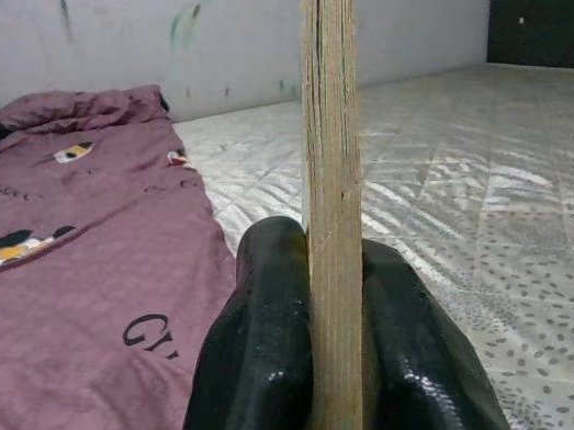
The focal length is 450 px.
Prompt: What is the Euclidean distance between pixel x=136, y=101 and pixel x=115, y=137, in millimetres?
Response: 180 millimetres

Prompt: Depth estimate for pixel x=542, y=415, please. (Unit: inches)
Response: Estimated at 12.2 inches.

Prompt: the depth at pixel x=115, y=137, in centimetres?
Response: 112.2 centimetres from the camera.

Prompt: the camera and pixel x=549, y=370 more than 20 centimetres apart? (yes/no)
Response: Yes

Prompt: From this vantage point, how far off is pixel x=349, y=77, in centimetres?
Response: It's roughly 7.3 centimetres from the lens.

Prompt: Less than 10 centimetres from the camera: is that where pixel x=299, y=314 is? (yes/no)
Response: Yes

